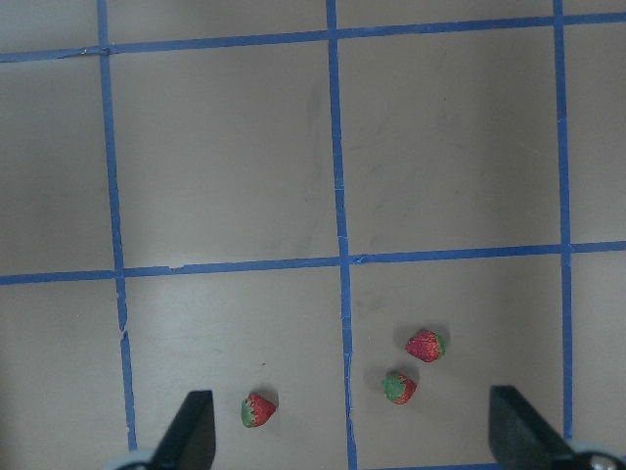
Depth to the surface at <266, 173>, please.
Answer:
48.1 cm
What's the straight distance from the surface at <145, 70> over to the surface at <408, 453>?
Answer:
50.1 cm
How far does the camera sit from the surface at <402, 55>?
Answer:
46.9 cm
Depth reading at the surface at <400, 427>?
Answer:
49.9 cm
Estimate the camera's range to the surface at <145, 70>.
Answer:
47.5 cm
